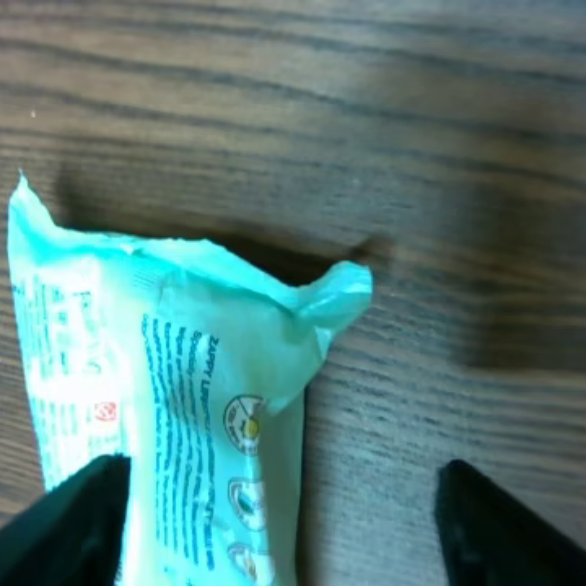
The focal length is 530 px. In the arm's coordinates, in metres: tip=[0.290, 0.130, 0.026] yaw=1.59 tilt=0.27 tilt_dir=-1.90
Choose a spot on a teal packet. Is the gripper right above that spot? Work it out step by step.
Teal packet: at (176, 344)
Where the gripper would land: (321, 391)
Offset right in the image ~ -0.024 m
Offset up in the image ~ 0.020 m
Image right, in the arm's axes = (cos(yaw), sin(yaw)) = (cos(1.59), sin(1.59)) = (-0.019, 1.000)
Image up, in the arm's axes = (-sin(yaw), cos(yaw)) = (-1.000, -0.019)
Move = offset right * image right + offset up * image up = -0.024 * (-0.019, 1.000) + 0.020 * (-1.000, -0.019) = (-0.020, -0.024) m
Target = tip + move = (0.290, 0.130) + (-0.020, -0.024) = (0.270, 0.106) m
Length of the move = sqrt((-0.020)**2 + (-0.024)**2) = 0.031 m
Lined up (within 0.02 m)? 0.031 >= 0.02, so no
